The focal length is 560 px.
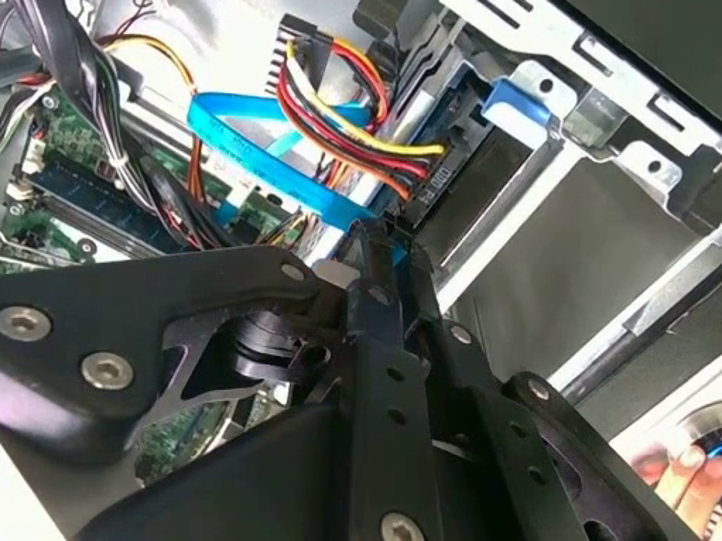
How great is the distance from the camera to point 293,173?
0.534 feet

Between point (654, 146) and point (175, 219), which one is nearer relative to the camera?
point (654, 146)

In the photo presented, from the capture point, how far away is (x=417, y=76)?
7.61 inches

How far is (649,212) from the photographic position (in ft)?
0.637

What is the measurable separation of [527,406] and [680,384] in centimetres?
7.2

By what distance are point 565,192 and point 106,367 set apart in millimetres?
244

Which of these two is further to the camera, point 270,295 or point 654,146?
point 654,146

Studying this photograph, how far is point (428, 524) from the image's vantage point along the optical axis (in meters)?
0.065

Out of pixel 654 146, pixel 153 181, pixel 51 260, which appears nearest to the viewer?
pixel 654 146

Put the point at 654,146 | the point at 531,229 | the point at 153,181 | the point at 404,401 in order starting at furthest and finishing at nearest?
the point at 531,229
the point at 153,181
the point at 654,146
the point at 404,401

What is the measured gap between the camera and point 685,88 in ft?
0.395

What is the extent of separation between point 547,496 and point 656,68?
0.092m

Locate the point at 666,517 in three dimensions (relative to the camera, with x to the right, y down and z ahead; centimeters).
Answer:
(5.2, 4.2, 9.4)

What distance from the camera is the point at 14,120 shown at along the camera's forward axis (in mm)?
289

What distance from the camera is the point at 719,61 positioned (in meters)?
0.118

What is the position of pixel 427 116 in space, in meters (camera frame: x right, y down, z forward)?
(0.018, -0.041, 0.153)

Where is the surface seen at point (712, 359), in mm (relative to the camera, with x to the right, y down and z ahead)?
(96, 24, 153)

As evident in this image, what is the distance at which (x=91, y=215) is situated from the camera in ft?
0.960

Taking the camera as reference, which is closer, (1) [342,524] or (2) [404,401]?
(1) [342,524]

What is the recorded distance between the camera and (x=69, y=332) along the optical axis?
7.0cm

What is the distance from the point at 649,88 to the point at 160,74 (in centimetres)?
24.3

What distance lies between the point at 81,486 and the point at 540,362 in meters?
0.189

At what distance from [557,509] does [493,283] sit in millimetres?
223
